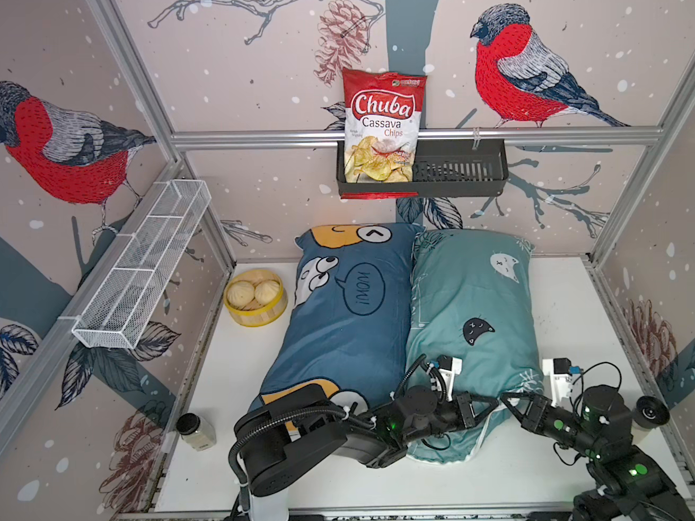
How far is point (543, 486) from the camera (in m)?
0.819
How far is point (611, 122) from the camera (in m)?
0.947
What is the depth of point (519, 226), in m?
1.206
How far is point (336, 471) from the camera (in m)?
0.850
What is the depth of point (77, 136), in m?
0.705
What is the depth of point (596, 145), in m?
0.989
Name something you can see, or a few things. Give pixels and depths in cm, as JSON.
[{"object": "blue cartoon pillow", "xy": [344, 332], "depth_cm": 89.2}, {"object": "teal cat pillow", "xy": [472, 298], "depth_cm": 91.0}, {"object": "red Chuba chips bag", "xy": [384, 112], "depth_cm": 84.2}, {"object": "small black-lidded jar", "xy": [193, 429], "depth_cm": 79.2}, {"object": "black round knob", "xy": [649, 412], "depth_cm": 78.9}, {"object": "yellow tub of biscuits", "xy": [254, 298], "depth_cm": 108.6}]
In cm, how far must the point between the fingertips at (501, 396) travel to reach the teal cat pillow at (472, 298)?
24.1
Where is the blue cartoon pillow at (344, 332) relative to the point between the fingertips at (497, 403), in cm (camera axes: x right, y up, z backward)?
-32.3, 13.1, -11.5
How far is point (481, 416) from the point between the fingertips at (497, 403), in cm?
5.3
